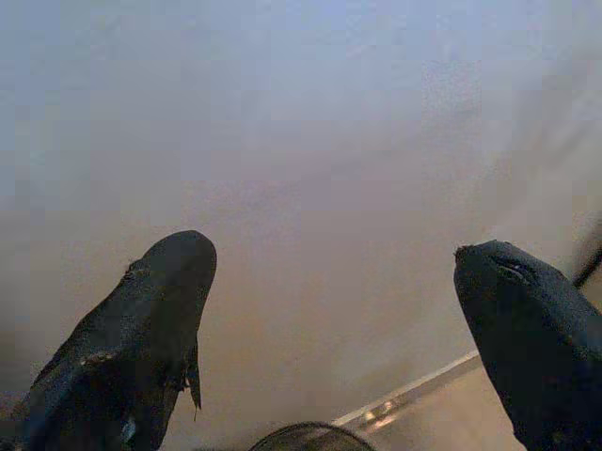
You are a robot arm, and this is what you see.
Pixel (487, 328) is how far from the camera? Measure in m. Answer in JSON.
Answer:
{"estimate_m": 0.085}
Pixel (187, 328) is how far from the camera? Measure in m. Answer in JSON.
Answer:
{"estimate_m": 0.080}
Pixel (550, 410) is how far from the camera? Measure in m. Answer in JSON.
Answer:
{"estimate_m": 0.066}
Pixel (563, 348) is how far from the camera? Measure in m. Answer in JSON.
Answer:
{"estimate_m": 0.063}
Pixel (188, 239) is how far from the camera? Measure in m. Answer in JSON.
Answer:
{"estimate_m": 0.093}
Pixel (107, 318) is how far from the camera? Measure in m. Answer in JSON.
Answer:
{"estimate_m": 0.063}
